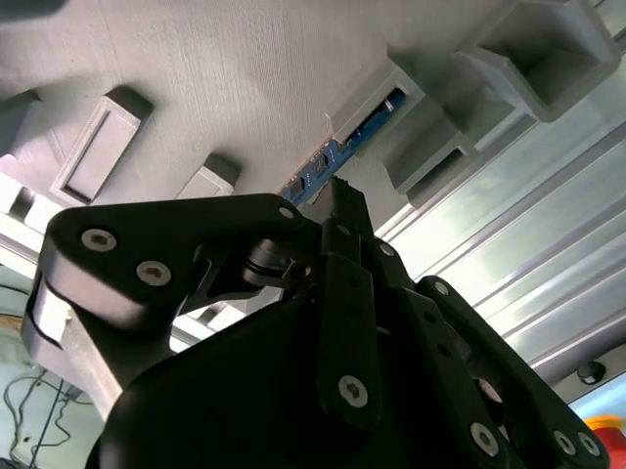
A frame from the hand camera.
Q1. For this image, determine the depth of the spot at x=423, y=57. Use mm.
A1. The camera is 158 mm from the spot at x=423, y=57.

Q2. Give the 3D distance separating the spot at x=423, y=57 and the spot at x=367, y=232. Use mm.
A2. Somewhere around 80 mm.

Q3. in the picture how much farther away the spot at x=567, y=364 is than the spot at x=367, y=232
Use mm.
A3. 139 mm behind.

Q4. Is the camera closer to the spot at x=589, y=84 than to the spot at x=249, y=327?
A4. No.

